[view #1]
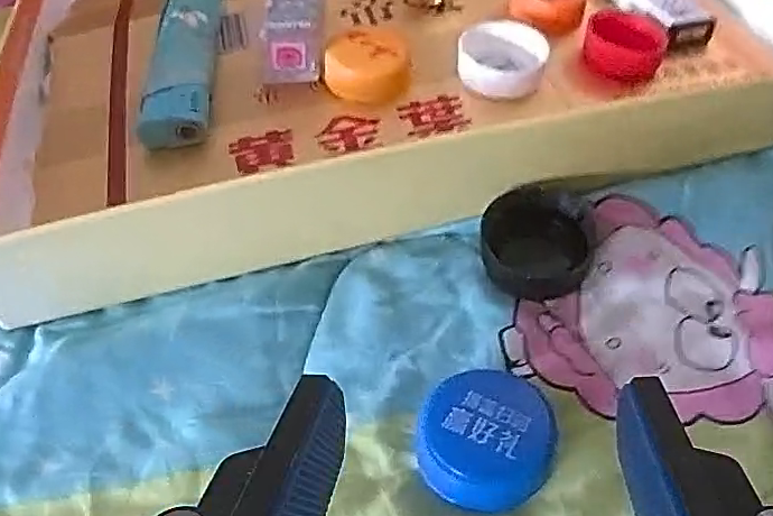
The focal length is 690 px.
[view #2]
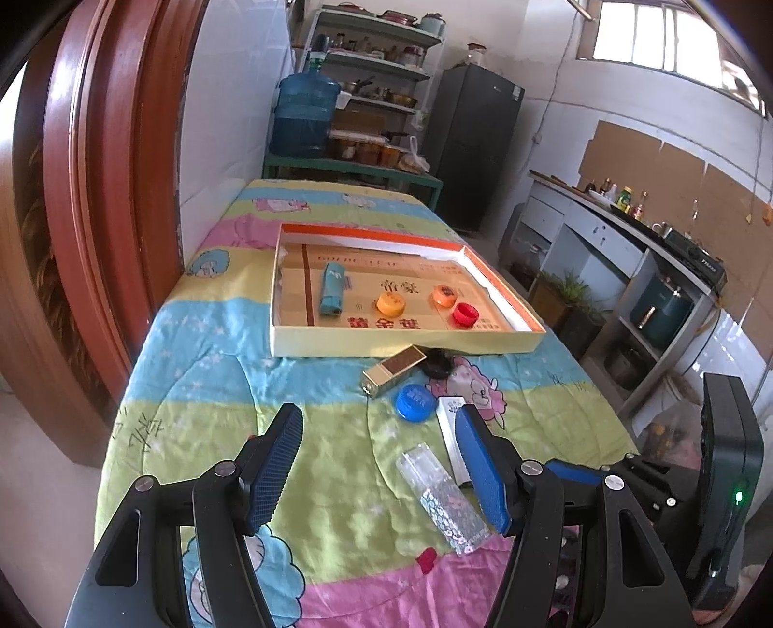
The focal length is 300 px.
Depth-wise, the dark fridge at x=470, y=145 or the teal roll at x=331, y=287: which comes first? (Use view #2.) teal roll
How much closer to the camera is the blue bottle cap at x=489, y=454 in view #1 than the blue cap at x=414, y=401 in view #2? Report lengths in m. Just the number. 0.089
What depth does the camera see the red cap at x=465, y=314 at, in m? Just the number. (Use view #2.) 0.352
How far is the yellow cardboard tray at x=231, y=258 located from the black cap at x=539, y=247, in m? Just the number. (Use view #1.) 0.078
